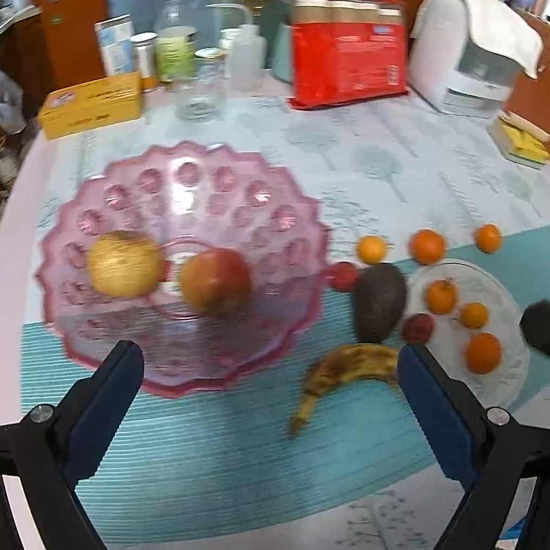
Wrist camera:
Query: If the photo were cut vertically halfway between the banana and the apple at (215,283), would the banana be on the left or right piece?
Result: Right.
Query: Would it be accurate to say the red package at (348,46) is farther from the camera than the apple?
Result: Yes.
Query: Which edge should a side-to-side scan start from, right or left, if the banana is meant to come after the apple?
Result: Left.
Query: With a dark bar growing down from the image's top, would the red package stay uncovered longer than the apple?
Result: No.
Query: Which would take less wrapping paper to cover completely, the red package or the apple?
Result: The apple.
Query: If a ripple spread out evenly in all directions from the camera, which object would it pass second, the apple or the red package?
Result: The red package.
